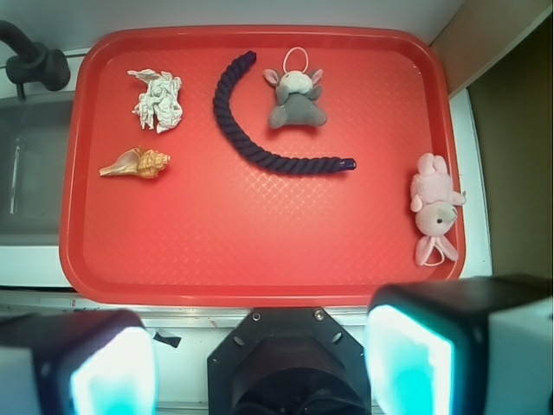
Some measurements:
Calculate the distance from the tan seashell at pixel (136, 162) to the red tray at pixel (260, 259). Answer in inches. ~6.3 inches
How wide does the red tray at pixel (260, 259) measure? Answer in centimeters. It measures about 42.2 centimeters.
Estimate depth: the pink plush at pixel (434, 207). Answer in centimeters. 29.0 centimeters or so.
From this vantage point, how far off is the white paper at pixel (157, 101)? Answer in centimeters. It's about 29.4 centimeters away.
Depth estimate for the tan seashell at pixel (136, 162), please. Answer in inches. I'd say 11.2 inches.
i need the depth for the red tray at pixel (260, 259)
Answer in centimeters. Looks like 29.8 centimeters.
